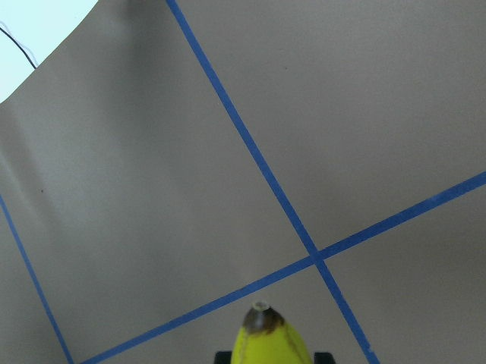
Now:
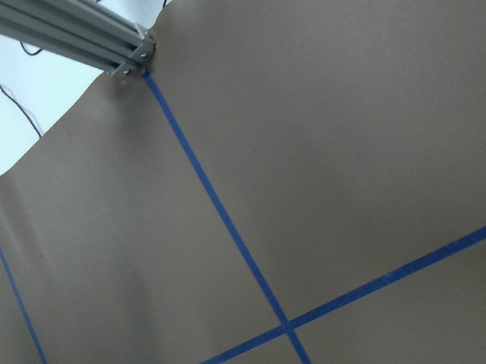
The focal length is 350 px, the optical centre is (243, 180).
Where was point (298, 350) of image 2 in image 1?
[327, 282]
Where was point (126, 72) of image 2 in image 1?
out of view
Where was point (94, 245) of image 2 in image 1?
[102, 179]
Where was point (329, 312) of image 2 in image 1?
[363, 240]
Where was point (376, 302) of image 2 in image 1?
[416, 228]
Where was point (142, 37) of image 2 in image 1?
out of view
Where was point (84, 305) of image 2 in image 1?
[91, 244]
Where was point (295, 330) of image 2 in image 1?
[324, 260]
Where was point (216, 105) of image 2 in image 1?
[243, 17]
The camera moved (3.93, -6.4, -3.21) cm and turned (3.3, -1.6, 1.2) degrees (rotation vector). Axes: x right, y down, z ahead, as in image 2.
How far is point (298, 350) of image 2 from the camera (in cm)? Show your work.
In image 1: (327, 282)
Lens distortion: small
Without the rotation = (327, 282) rotated by (-3.3, 1.6, -1.2) degrees = (341, 303)
Parallax in y = 303 - 350 = -47 px
Pixels from centre = 303 - 180 = 123 px
Depth = (focal length * move down - pixels from centre * move ahead) / parallax = (350 * (-6.4) - 123 * (-3.21)) / (-47) = (-2240 - (-394.83)) / (-47) = -1845.17 / (-47) = 39.3 cm
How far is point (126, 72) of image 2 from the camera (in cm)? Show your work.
In image 1: out of view, so can't triangulate
Depth: about 45.3 cm
